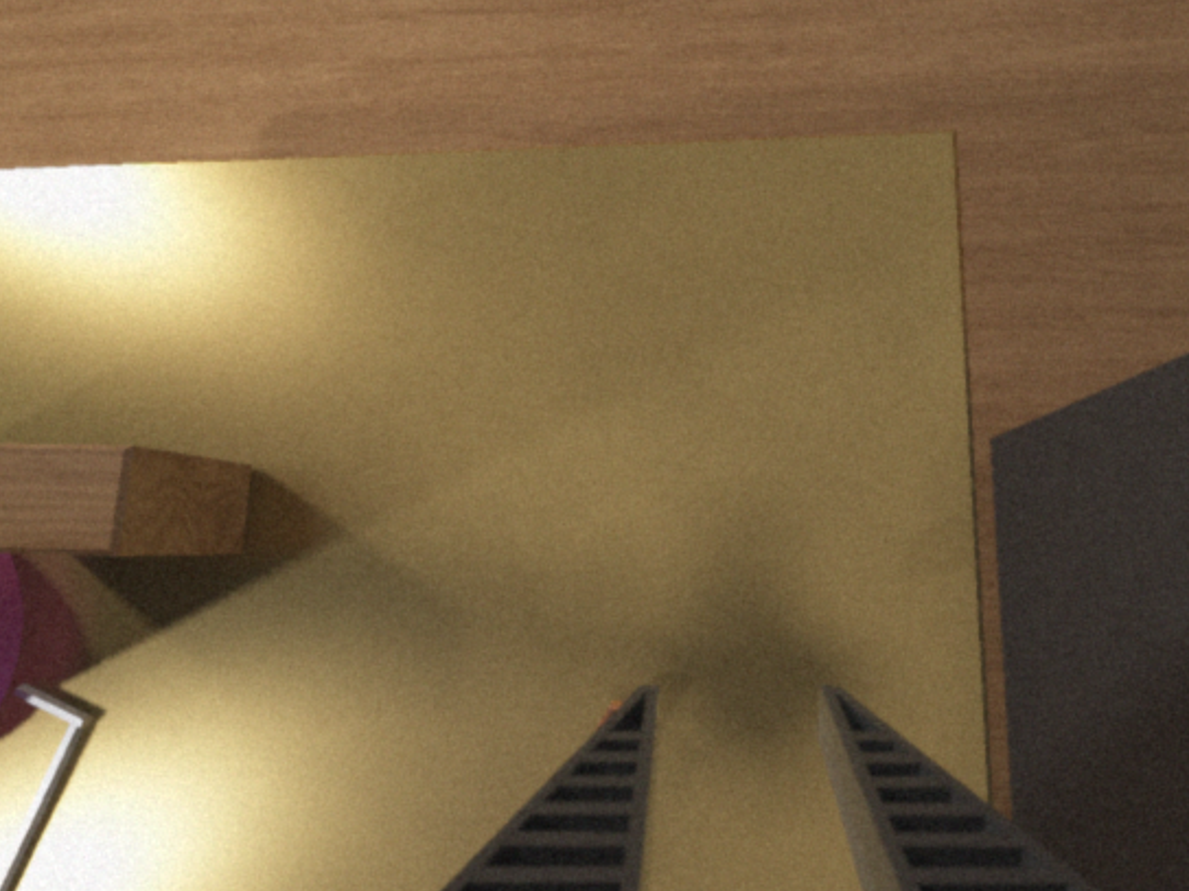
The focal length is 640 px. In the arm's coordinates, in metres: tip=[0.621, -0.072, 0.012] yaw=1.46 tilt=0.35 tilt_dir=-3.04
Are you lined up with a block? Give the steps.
Block: at (114, 500)
Spot straight below the gripper: (739, 669)
Error right in the picture ≈ -0.145 m
Error up in the picture ≈ 0.043 m
Picture right, in the arm's axes = (cos(yaw), sin(yaw)) = (cos(1.46), sin(1.46)) = (0.111, 0.994)
Picture up, in the arm's axes = (-sin(yaw), cos(yaw)) = (-0.994, 0.111)
Move = error right · picture right + error up · picture up = -0.145 · (0.111, 0.994) + 0.043 · (-0.994, 0.111) = (-0.059, -0.139) m
New position = tip + move = (0.621, -0.072) + (-0.059, -0.139) = (0.562, -0.211) m
Distance to move = √((-0.059)² + (-0.139)²) = 0.151 m
Lined up (within 0.02 m)? 0.151 ≥ 0.02, so no
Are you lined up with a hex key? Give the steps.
Hex key: at (44, 789)
Spot straight below the gripper: (739, 669)
Error right in the picture ≈ -0.193 m
Error up in the picture ≈ -0.035 m
Picture right, in the arm's axes = (cos(yaw), sin(yaw)) = (cos(1.46), sin(1.46)) = (0.111, 0.994)
Picture up, in the arm's axes = (-sin(yaw), cos(yaw)) = (-0.994, 0.111)
Move = error right · picture right + error up · picture up = -0.193 · (0.111, 0.994) + (-0.035) · (-0.994, 0.111) = (0.013, -0.196) m
New position = tip + move = (0.621, -0.072) + (0.013, -0.196) = (0.634, -0.268) m
Distance to move = √(0.013² + (-0.196)²) = 0.196 m
Lined up (within 0.02 m)? 0.196 ≥ 0.02, so no
